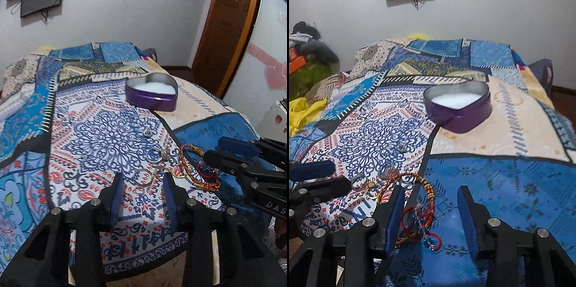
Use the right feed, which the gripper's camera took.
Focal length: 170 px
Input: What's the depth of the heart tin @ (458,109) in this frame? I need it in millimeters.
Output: 190 mm
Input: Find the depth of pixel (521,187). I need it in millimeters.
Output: 127 mm
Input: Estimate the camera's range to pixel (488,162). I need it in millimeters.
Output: 156 mm
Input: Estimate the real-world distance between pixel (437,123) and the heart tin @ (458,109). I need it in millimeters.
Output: 50 mm
